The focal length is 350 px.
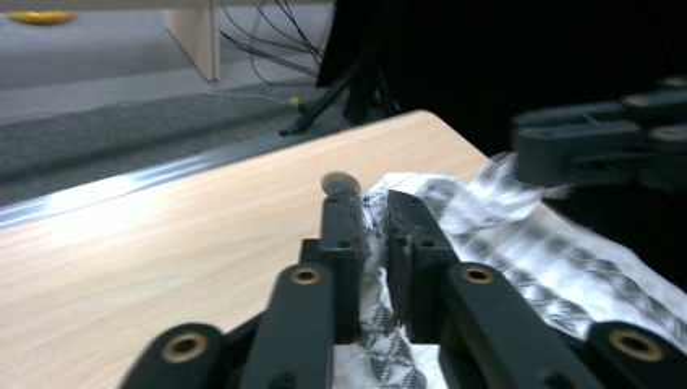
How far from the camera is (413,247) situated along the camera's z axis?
0.08m

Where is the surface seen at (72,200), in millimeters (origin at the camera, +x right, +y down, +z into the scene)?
(-792, 16, 1017)

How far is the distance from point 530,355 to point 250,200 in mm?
353

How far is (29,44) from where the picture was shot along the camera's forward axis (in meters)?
1.42

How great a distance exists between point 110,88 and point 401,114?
114.8 centimetres

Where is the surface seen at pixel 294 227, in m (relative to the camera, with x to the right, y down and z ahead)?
(-0.052, 0.034, 0.369)

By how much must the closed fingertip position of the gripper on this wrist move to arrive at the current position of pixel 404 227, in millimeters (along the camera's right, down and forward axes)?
(6, 1, -24)

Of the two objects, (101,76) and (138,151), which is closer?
(138,151)

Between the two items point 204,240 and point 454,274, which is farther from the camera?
point 204,240

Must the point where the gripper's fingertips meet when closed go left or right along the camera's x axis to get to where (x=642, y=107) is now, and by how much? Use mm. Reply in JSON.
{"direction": "right", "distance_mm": 116}

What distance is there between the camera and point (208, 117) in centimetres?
139.6

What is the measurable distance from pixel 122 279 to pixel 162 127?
1169 mm

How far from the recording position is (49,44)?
4.769 feet

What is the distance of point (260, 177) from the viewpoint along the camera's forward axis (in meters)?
0.41

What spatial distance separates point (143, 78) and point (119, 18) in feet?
1.79

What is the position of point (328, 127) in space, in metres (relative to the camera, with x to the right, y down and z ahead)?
(-0.069, -0.297, 1.550)

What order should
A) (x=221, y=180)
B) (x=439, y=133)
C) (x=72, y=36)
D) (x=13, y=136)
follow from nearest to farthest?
(x=221, y=180) → (x=439, y=133) → (x=13, y=136) → (x=72, y=36)

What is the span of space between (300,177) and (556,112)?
12.01 inches

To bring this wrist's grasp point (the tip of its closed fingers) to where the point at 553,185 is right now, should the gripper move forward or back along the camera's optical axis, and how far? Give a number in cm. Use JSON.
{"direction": "forward", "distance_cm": 3.0}

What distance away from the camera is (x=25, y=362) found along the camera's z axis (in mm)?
241

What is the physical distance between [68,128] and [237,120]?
0.56 metres

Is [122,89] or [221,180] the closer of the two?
[221,180]

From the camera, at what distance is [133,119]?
1.29 meters

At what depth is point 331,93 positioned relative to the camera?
1.40 meters

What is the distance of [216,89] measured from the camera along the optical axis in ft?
5.00

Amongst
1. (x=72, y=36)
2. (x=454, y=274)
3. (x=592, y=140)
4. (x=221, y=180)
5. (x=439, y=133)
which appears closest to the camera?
(x=454, y=274)

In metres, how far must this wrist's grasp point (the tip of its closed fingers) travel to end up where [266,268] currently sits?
0.24
